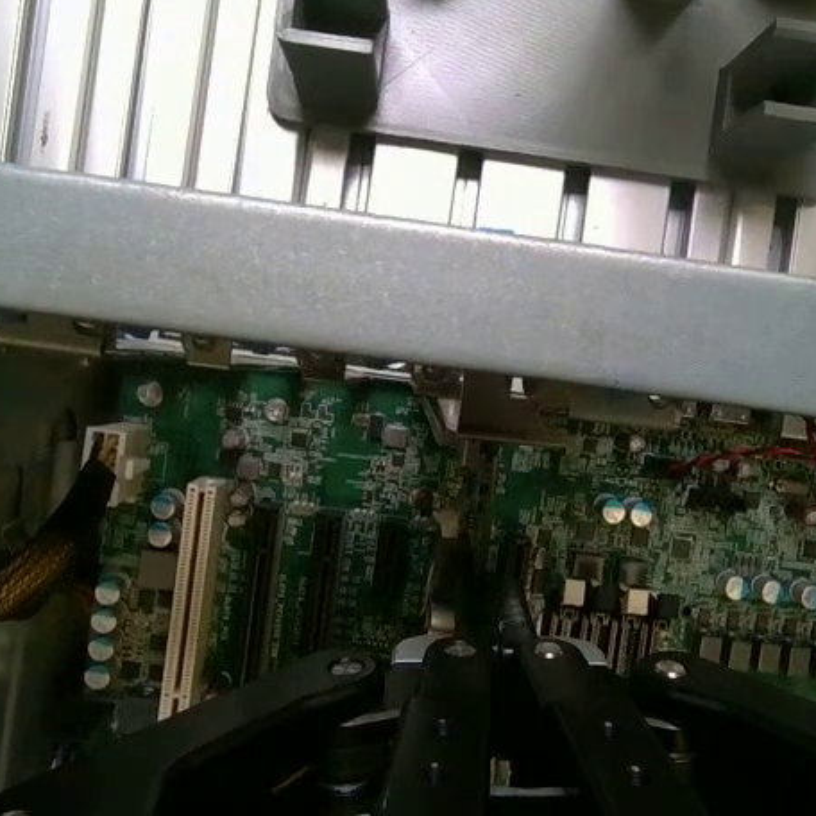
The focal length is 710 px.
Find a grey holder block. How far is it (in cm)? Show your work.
Location: (788, 90)
Edge pixels: (781, 164), (792, 20)
Span in the image = √((792 − 781)² + (164 − 20)²) = 144 px
Actual span ≈ 4.7 cm
Depth = focal length × actual span / span in the image = 710 × 4.7 / 144 = 23.2 cm
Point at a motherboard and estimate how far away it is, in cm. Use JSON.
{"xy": [276, 534], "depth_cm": 23.0}
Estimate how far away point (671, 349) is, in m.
0.084
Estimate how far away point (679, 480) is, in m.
0.236
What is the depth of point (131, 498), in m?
0.225
